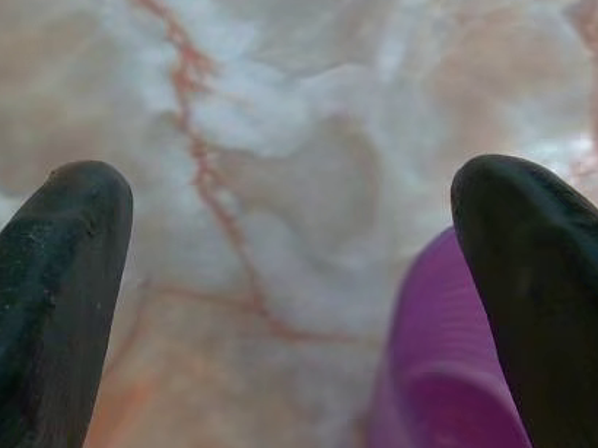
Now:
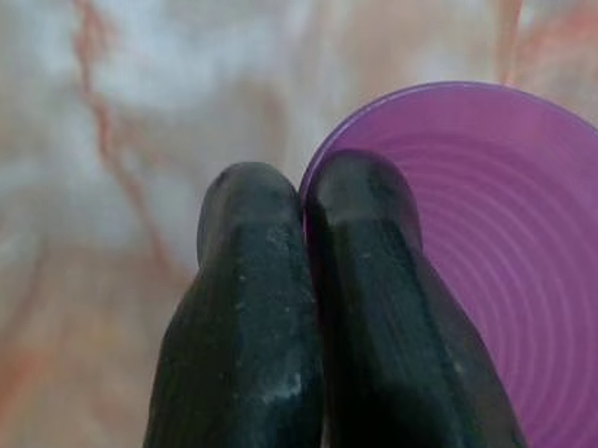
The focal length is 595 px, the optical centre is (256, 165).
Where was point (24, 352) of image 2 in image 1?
[129, 386]
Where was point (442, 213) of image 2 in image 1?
hidden
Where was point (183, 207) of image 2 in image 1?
[279, 251]
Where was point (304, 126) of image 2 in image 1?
[397, 174]
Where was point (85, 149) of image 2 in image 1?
[185, 187]
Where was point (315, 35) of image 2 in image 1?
[407, 83]
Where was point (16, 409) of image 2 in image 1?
[123, 442]
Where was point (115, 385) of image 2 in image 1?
[217, 426]
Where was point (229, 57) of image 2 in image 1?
[323, 102]
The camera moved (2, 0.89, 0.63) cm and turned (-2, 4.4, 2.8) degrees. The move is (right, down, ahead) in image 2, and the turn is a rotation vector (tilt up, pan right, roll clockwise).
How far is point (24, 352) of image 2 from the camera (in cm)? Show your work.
In image 1: (129, 386)
Lens distortion: small
Corrected for the turn = (129, 386) rotated by (2, -4.4, -2.8) degrees = (93, 374)
Parallax in x = 93 - 24 = 69 px
Pixels from centre = 93 - 256 = -163 px
Depth = (focal length * move right - pixels from centre * move ahead) / parallax = (595 * 2 - (-163) * 0.63) / 69 = (1190 - (-102.69)) / 69 = 1292.69 / 69 = 18.7 cm
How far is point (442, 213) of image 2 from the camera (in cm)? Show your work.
In image 1: hidden, so can't triangulate
Depth by eye ~ 13.5 cm
